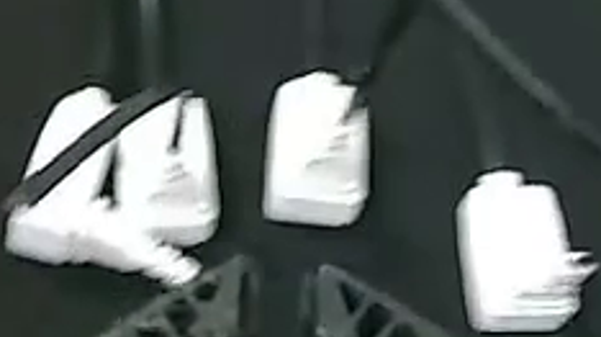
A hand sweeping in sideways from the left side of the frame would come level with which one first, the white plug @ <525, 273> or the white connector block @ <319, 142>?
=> the white connector block
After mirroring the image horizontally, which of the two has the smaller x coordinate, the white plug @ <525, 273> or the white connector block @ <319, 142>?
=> the white plug
